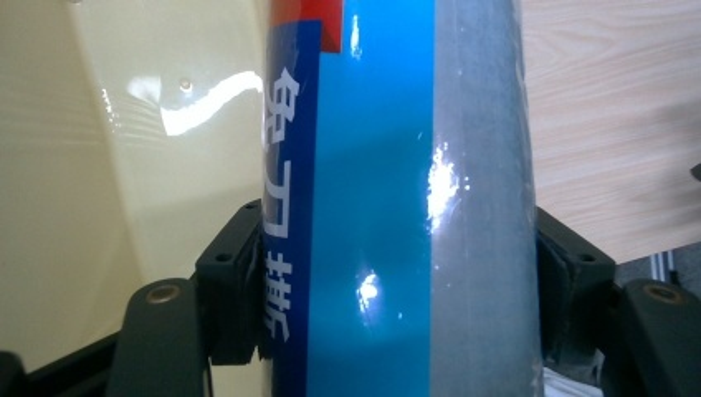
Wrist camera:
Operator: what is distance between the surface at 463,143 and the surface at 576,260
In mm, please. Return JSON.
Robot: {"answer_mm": 32}
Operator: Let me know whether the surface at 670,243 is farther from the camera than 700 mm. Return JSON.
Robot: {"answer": false}
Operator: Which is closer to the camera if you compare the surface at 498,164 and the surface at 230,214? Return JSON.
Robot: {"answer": "surface at 498,164"}
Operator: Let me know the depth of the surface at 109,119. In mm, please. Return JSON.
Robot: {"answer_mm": 287}
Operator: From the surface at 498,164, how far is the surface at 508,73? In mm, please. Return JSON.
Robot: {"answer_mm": 18}
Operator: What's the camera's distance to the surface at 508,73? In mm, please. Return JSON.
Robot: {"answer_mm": 70}
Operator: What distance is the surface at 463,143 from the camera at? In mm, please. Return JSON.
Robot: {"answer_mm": 65}
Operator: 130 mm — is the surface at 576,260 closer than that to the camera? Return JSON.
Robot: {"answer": true}
